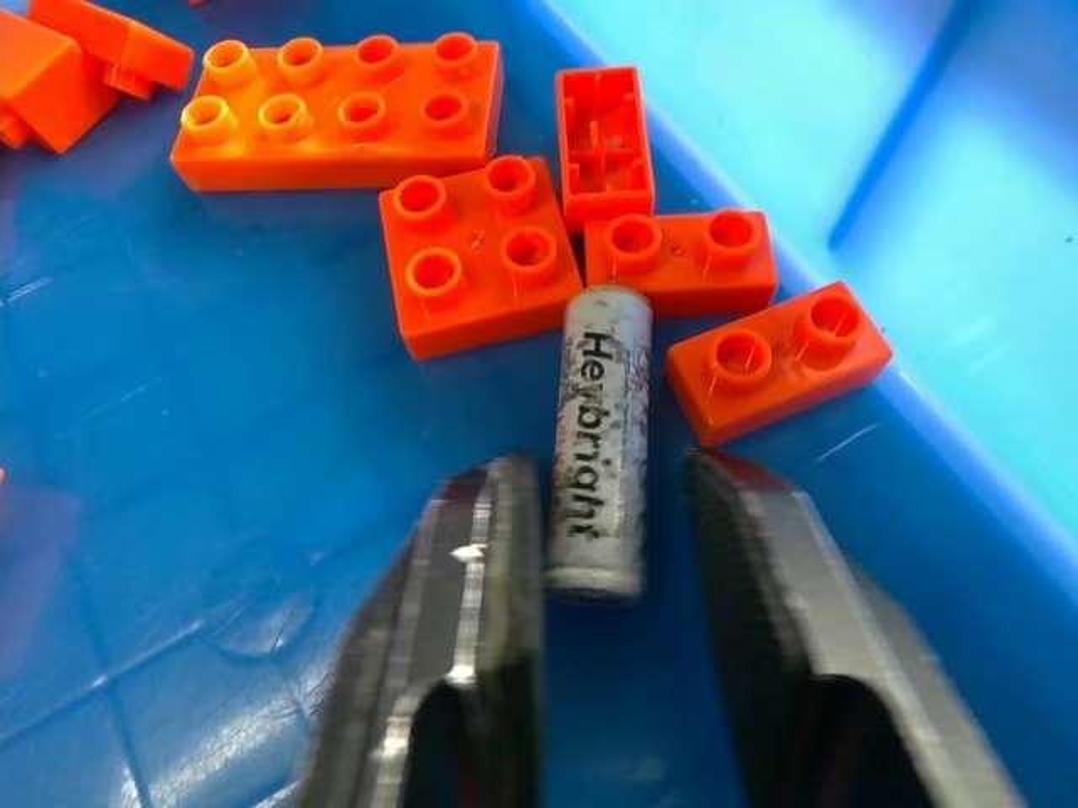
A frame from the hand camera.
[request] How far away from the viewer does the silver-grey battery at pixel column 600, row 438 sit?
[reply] 9.2 cm
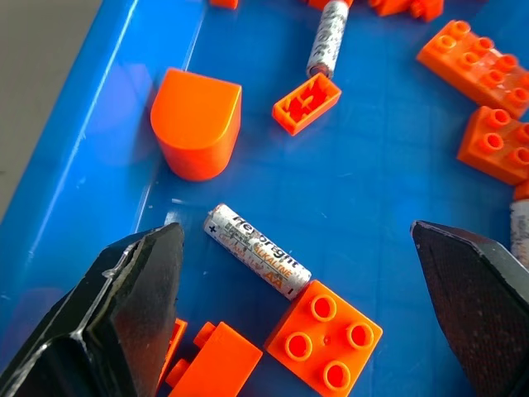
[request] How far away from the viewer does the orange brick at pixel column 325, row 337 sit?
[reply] 11.1 cm
